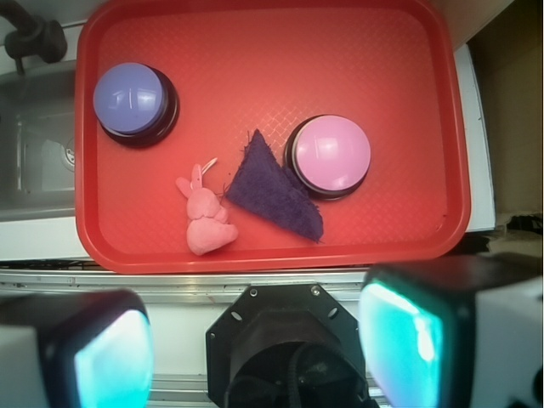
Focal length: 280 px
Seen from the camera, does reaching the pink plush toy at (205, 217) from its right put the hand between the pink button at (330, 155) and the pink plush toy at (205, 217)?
yes

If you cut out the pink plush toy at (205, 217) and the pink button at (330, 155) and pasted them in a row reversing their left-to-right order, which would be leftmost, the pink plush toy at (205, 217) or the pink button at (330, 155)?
the pink button

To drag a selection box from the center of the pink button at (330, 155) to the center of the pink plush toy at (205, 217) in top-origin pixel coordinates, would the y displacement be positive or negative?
positive

